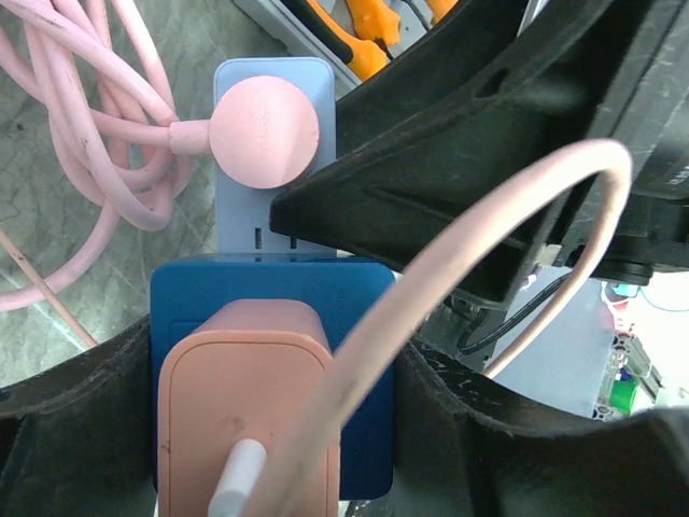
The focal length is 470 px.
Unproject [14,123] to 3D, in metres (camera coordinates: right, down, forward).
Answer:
(-0.127, -0.052, 0.167)

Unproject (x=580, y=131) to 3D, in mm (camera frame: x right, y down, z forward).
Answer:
(55, -30, 115)

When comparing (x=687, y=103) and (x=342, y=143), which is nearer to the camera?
(x=687, y=103)

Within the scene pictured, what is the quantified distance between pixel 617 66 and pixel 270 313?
0.299 ft

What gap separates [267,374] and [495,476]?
1.63 inches

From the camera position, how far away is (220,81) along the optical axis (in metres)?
0.163

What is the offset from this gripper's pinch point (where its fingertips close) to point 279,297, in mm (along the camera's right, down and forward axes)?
(5, -9, -37)

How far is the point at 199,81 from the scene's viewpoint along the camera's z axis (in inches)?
8.66

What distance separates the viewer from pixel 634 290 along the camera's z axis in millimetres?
705

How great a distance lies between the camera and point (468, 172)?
130mm

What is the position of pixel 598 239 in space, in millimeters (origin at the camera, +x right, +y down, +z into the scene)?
(77, -6, 148)

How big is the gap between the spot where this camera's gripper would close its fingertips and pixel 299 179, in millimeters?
46

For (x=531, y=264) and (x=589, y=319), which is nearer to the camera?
(x=531, y=264)

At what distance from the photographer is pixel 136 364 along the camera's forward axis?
0.097 meters

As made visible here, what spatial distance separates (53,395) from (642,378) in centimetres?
92.8

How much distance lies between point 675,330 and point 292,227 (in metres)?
0.781

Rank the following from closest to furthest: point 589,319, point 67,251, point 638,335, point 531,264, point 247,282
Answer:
point 247,282, point 531,264, point 67,251, point 589,319, point 638,335

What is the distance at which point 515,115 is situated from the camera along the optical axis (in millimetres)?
119

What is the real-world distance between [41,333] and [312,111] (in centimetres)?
14.5

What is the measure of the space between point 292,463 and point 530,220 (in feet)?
0.309

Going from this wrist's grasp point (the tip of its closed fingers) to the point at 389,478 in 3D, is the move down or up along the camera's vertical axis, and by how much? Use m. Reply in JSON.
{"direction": "down", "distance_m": 0.036}

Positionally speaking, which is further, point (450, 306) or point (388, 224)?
point (450, 306)

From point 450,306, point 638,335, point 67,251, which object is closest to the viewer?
point 67,251

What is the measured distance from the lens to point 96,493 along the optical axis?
0.078 m

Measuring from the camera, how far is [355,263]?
0.113m

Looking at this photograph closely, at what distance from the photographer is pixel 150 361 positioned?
10.6 centimetres

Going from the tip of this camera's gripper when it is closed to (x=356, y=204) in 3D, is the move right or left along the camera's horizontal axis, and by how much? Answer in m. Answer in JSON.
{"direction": "right", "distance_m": 0.024}
